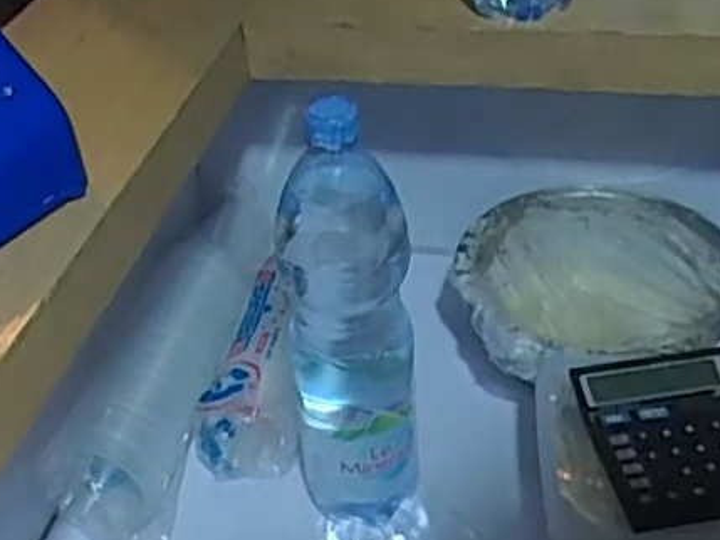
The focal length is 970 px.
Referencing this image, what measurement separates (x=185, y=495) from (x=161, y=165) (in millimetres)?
265

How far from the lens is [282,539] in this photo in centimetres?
73.5

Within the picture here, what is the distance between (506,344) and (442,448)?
0.602 ft

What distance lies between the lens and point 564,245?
0.858m

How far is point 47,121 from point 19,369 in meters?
0.154

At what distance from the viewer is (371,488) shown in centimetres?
69.8

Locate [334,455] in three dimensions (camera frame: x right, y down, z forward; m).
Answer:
(-0.018, 0.129, 0.680)

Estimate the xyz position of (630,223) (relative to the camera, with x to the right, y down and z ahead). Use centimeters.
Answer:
(23.8, -4.1, 86.6)

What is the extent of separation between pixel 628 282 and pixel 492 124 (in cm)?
17.4

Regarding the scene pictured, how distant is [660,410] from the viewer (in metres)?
0.663

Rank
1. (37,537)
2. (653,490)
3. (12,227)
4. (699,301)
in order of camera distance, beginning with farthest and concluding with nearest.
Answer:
1. (699,301)
2. (37,537)
3. (653,490)
4. (12,227)

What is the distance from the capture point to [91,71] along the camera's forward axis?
737 millimetres

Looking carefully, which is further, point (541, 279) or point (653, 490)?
point (541, 279)

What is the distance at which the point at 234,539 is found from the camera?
0.736 meters

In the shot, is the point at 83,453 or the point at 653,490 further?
the point at 83,453

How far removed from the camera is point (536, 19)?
709 millimetres

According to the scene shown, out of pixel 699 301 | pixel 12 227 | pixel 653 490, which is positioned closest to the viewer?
pixel 12 227

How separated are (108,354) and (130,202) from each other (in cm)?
19.7

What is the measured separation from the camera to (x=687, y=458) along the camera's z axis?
0.633 m

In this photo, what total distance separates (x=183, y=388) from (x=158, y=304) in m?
0.073

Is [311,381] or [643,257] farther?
[643,257]

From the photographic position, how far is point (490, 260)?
2.741ft

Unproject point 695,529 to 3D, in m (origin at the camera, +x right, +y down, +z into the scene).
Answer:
(0.204, 0.157, 0.603)
